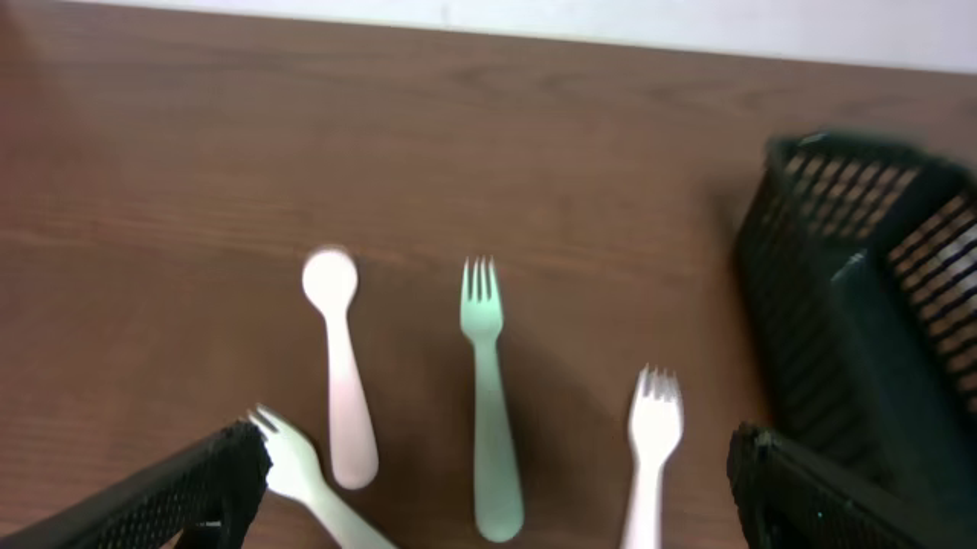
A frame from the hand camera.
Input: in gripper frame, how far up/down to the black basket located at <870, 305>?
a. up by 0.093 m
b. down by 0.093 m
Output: b
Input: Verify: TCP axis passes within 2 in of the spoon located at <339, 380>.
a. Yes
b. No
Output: b
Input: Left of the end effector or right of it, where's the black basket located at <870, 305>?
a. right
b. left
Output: a
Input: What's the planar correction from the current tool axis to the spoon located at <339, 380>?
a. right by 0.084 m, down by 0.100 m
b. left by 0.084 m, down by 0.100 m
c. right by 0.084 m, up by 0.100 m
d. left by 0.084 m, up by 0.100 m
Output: b
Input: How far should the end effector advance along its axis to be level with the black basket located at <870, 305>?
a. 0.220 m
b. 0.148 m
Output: a
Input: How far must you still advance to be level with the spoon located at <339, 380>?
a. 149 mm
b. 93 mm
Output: a
